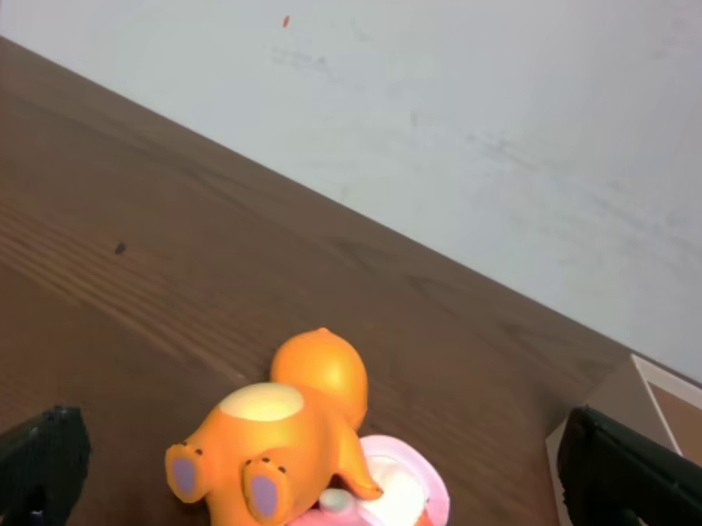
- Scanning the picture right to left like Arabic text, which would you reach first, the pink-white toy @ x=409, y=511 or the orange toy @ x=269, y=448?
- the pink-white toy
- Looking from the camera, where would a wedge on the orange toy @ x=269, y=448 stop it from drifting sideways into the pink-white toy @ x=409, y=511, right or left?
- right
